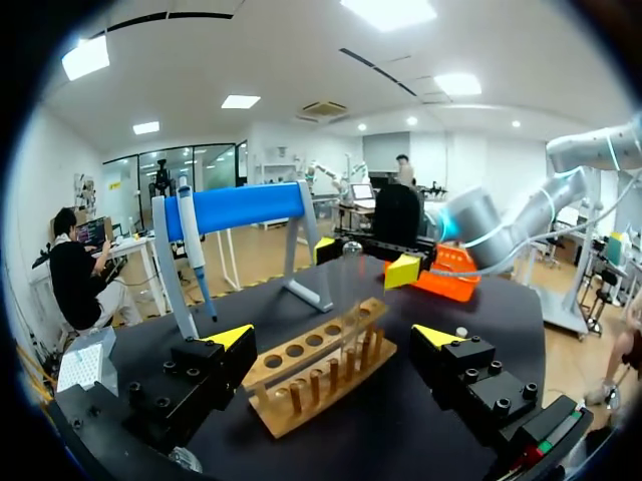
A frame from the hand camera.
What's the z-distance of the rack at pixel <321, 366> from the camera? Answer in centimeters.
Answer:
28.6 centimeters.
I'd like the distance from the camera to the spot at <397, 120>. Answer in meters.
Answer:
4.039 meters.
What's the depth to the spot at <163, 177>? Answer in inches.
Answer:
82.6 inches.
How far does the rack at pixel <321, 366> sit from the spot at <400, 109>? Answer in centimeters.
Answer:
443.7 centimeters.
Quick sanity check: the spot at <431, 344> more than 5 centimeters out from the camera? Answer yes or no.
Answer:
Yes.
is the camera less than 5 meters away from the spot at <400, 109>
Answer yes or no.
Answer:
Yes.
